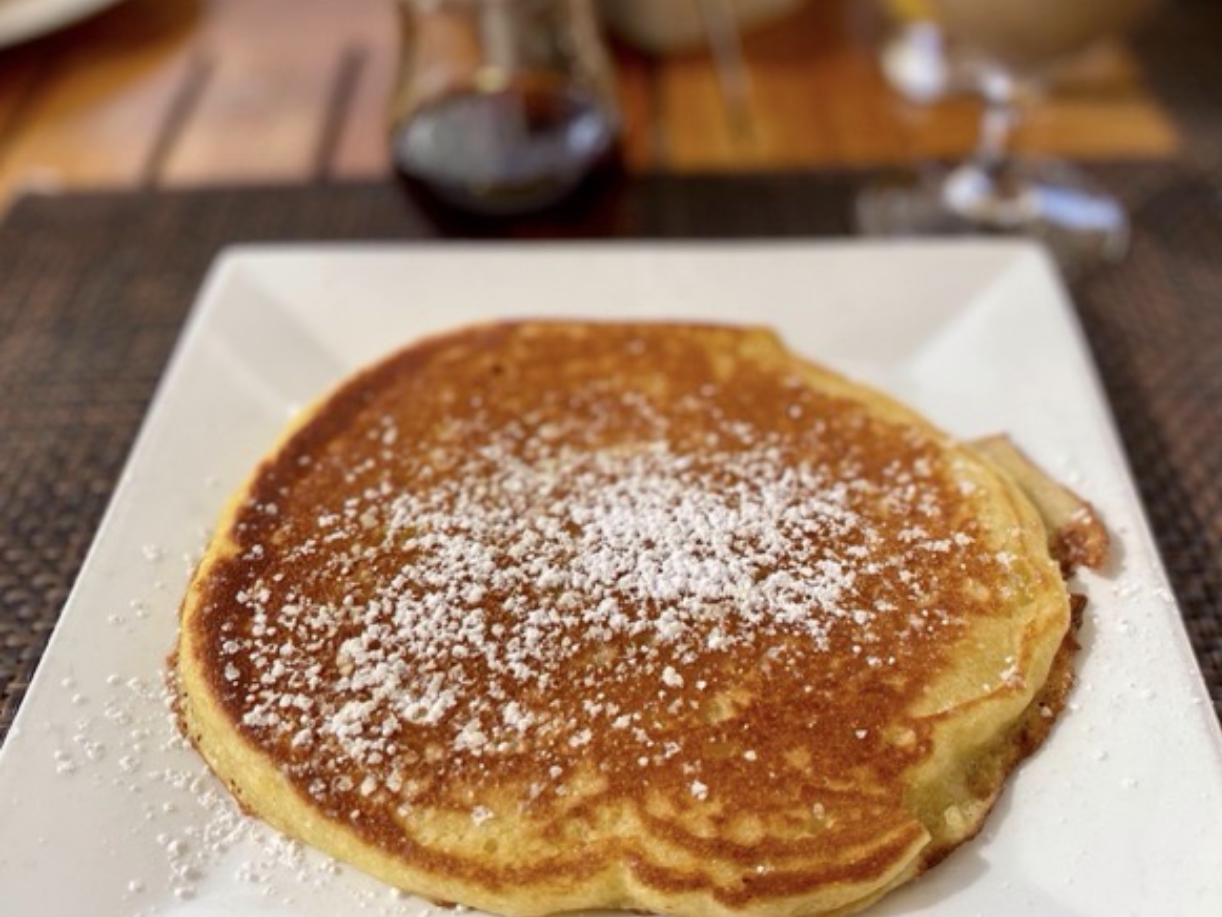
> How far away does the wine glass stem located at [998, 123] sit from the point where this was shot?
59.2 centimetres
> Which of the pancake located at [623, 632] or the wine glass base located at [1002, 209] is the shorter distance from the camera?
the pancake
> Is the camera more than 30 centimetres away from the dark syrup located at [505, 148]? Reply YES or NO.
YES
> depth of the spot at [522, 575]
42.2 centimetres
